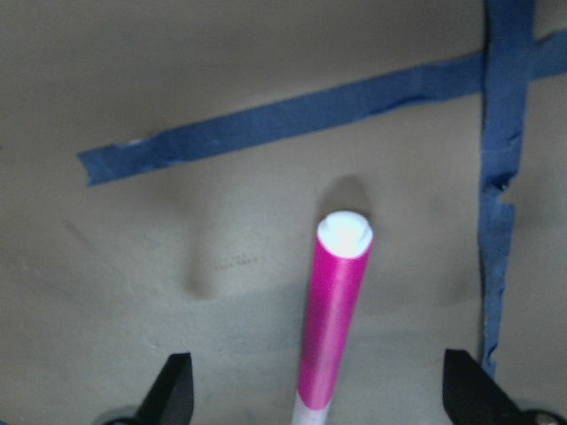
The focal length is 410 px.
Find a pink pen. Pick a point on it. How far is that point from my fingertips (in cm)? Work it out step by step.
Where the fingertips would meet: pixel (316, 363), depth ≈ 16.0 cm
Pink pen: pixel (343, 243), depth ≈ 10.9 cm
Ahead = object depth - fingertip depth = 10.9 - 16.0 = -5.1 cm
Right of the fingertips ≈ 0.4 cm
Down from the fingertips ≈ -5.1 cm
Straight-line distance = sqrt(ahead^2 + right^2 + down^2) = sqrt((-5.1)^2 + 0.4^2 + (-5.1)^2) = 7.2 cm
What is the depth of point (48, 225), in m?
0.119
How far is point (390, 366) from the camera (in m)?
0.174
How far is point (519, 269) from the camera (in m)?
0.134
